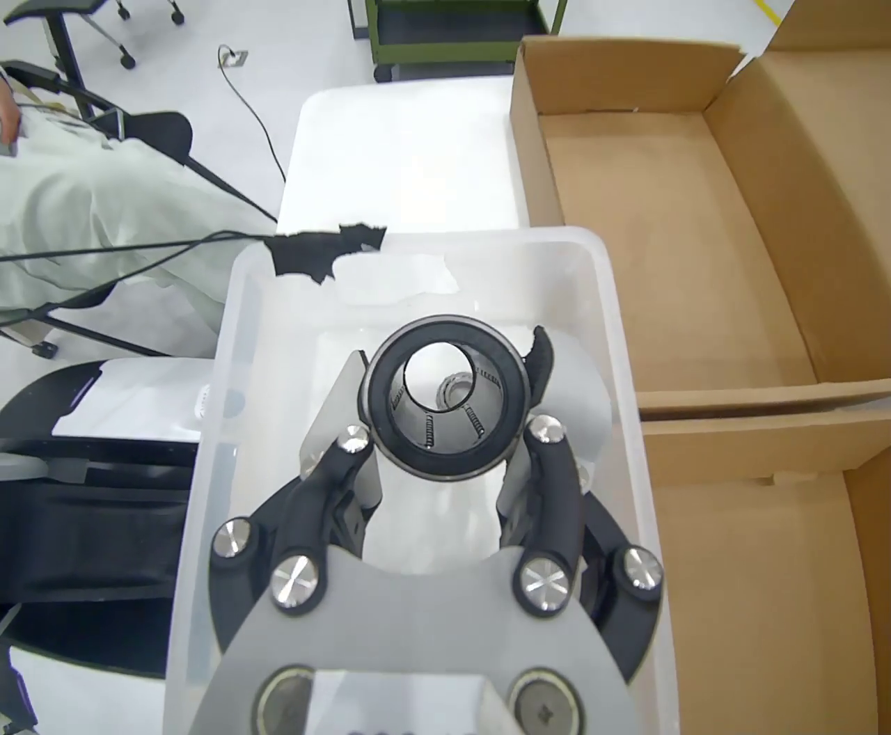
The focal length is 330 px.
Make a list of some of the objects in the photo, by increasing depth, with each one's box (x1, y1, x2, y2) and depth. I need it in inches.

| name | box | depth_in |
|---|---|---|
| translucent plastic bin | [164, 227, 679, 735] | 10.1 |
| black office chair | [0, 61, 275, 358] | 24.2 |
| green metal cart | [365, 0, 567, 82] | 42.9 |

